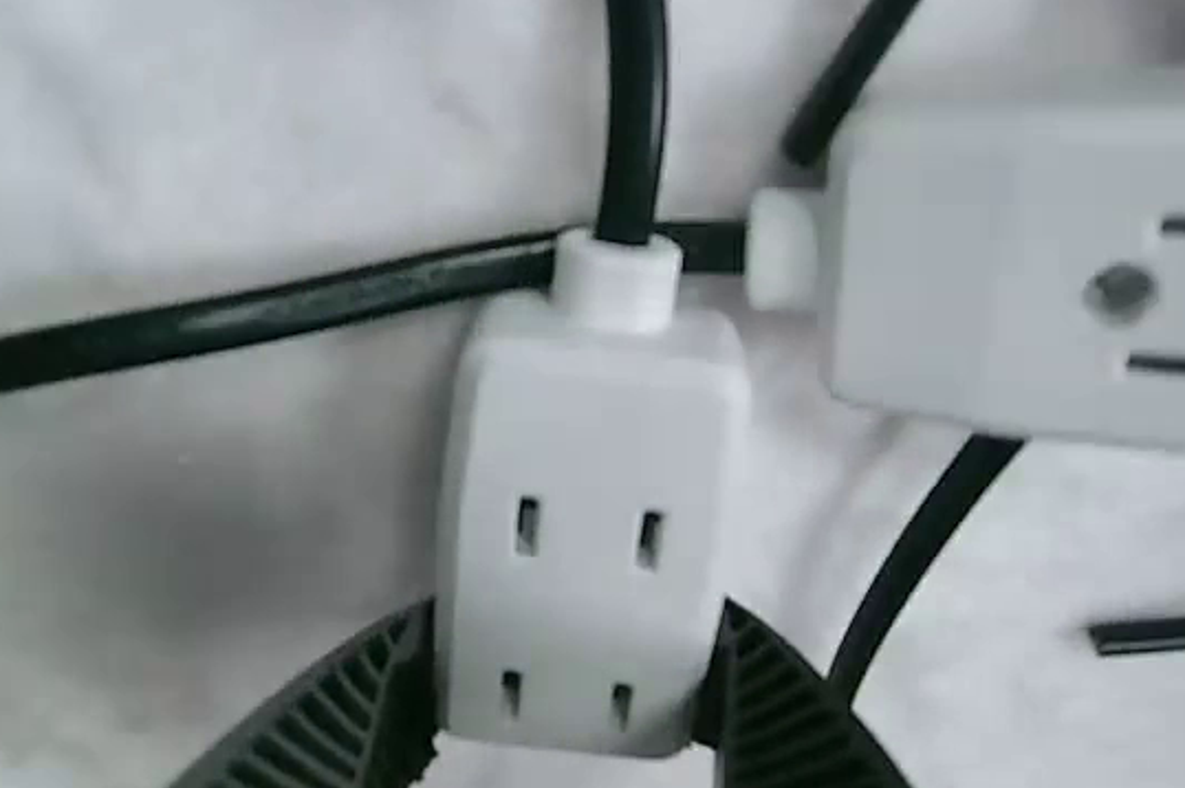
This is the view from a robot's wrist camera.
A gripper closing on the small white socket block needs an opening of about 3.1 cm.
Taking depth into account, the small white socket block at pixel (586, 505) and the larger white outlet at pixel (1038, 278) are 4.8 cm apart.
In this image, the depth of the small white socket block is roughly 10.7 cm.
